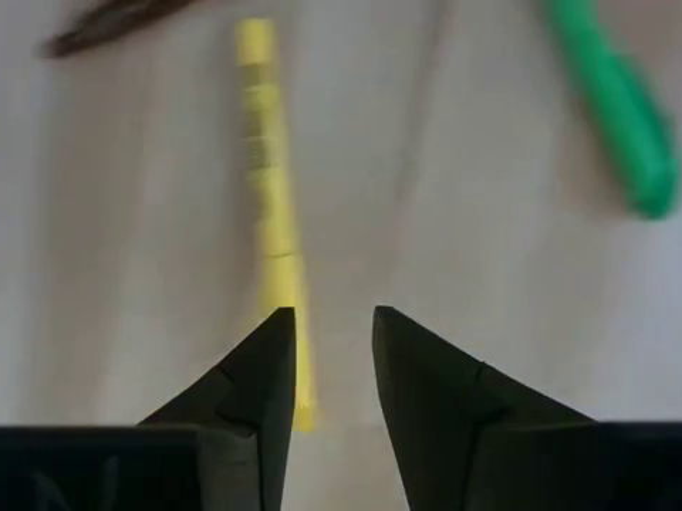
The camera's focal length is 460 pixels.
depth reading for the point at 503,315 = 0.169 metres
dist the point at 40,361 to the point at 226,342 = 0.067 metres
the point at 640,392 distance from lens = 0.177 metres
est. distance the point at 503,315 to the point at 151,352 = 0.125 metres
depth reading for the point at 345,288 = 0.163 metres
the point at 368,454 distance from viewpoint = 0.171 metres
